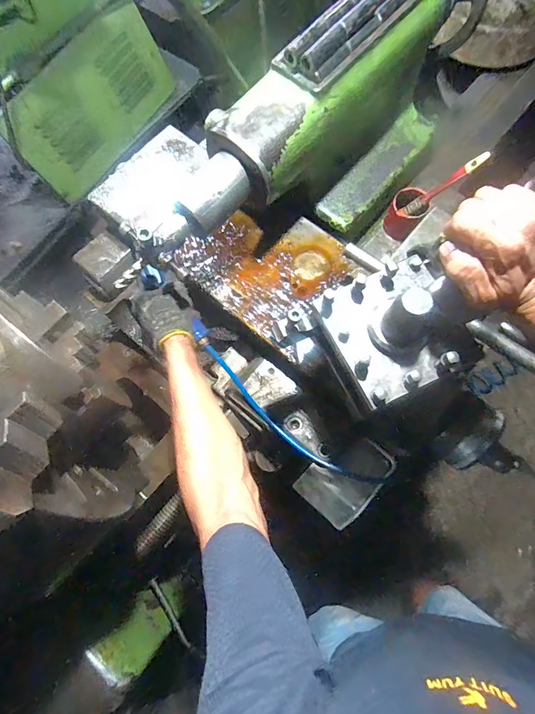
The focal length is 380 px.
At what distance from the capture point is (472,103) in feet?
2.778

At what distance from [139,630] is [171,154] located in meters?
0.856

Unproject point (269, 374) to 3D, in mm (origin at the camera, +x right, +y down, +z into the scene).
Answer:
(3, 29, 617)

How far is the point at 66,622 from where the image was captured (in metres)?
0.637

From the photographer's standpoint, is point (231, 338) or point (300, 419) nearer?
point (300, 419)

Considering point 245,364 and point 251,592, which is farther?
point 245,364

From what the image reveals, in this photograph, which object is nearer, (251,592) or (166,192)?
(251,592)

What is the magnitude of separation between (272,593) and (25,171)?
1.710 m

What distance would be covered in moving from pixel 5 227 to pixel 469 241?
5.537 ft

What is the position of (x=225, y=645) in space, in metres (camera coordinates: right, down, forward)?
(-0.026, 0.183, 0.238)

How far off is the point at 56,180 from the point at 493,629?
1667 mm

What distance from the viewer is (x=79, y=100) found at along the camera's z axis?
4.262 ft

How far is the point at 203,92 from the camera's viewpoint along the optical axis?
1538 mm

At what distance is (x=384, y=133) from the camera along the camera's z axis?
0.698m

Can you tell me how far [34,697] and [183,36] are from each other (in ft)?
6.188

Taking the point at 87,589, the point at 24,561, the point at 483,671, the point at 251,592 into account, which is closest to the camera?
the point at 251,592

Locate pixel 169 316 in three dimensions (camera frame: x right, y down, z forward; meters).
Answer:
(-0.136, -0.056, 0.517)

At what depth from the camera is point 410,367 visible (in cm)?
39.6

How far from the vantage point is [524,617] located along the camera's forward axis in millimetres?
1103

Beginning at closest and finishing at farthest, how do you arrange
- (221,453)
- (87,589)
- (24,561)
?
1. (221,453)
2. (24,561)
3. (87,589)

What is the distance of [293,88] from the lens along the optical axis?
488 millimetres

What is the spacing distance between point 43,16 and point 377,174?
119.5cm

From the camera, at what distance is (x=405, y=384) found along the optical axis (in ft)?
1.288
